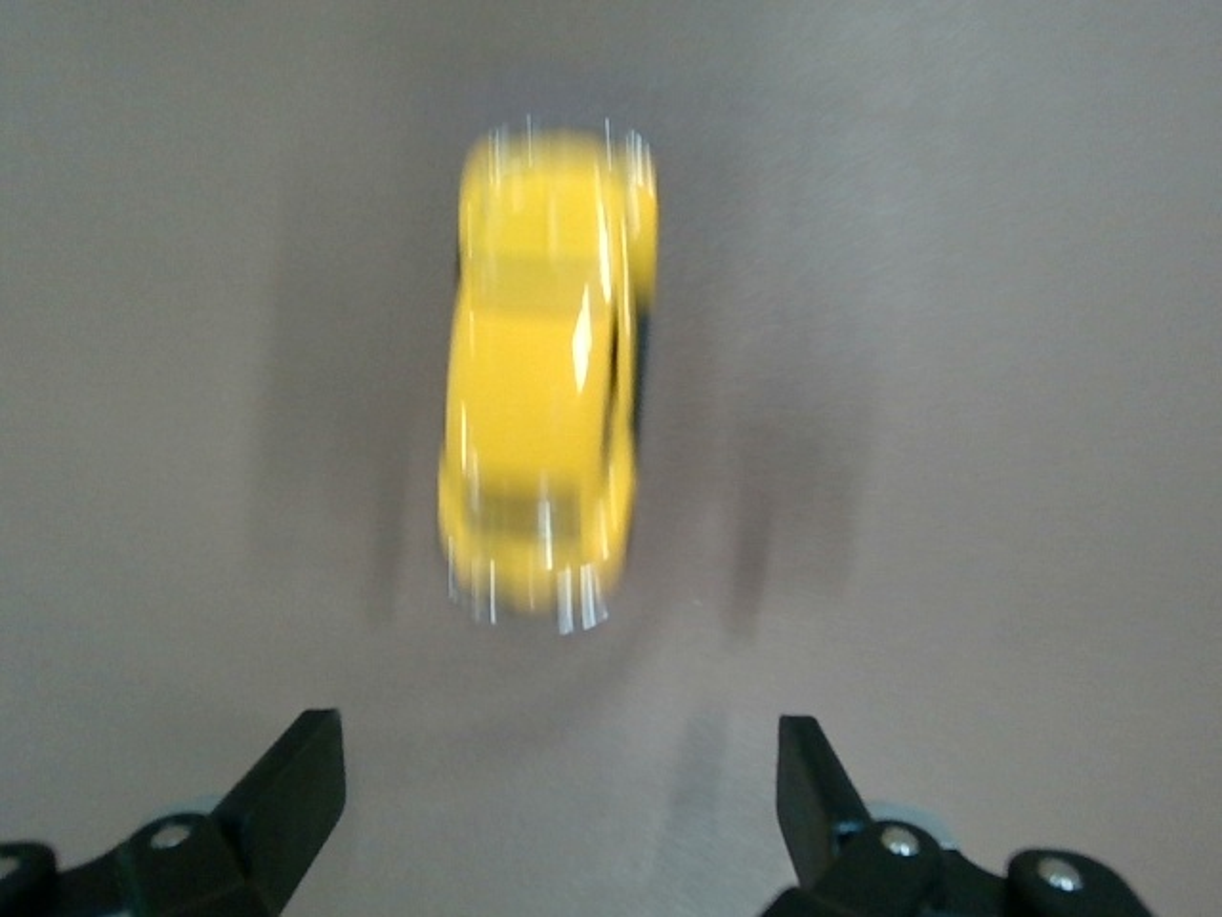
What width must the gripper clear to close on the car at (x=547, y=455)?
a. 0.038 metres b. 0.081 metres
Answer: a.
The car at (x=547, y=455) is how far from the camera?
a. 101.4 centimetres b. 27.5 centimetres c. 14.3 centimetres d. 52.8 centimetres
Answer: c.
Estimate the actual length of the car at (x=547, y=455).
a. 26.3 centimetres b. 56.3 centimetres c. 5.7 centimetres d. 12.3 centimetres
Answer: d.
